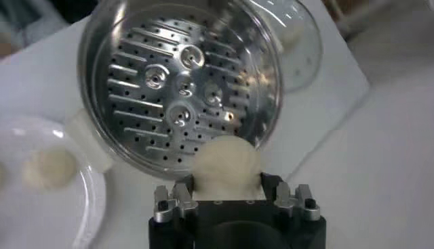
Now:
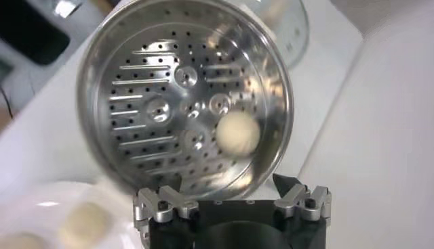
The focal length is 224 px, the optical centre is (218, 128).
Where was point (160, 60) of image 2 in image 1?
[172, 35]
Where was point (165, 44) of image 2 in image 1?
[181, 23]
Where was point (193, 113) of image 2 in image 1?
[186, 92]
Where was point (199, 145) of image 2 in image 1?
[182, 122]
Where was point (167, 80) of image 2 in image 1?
[172, 55]
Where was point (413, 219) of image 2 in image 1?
out of view
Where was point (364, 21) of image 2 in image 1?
[374, 74]
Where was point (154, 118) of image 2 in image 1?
[149, 84]
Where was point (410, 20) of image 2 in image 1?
[413, 81]
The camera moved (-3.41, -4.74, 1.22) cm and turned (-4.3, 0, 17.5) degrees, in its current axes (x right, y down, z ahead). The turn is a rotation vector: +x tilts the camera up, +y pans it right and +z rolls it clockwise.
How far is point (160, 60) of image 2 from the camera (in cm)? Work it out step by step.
In image 1: (172, 35)
Lens distortion: small
With the camera's turn undone = (172, 35) rotated by (4.3, 0, -17.5) degrees = (141, 34)
Disparity in y = 34 - 60 = -26 px
Pixels from centre = 34 - 128 = -94 px
Depth = (focal length * move down - pixels from centre * move ahead) / disparity = (224 * (-4.74) - (-94) * 1.22) / (-26) = (-1061.76 - (-114.68)) / (-26) = -947.08 / (-26) = 36.4 cm
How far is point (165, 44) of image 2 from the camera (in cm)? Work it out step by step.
In image 1: (181, 23)
Lens distortion: small
With the camera's turn undone = (181, 23) rotated by (4.3, 0, -17.5) degrees = (146, 19)
Disparity in y = 19 - 44 = -25 px
Pixels from centre = 19 - 128 = -109 px
Depth = (focal length * move down - pixels from centre * move ahead) / disparity = (224 * (-4.74) - (-109) * 1.22) / (-25) = (-1061.76 - (-132.98)) / (-25) = -928.78 / (-25) = 37.2 cm
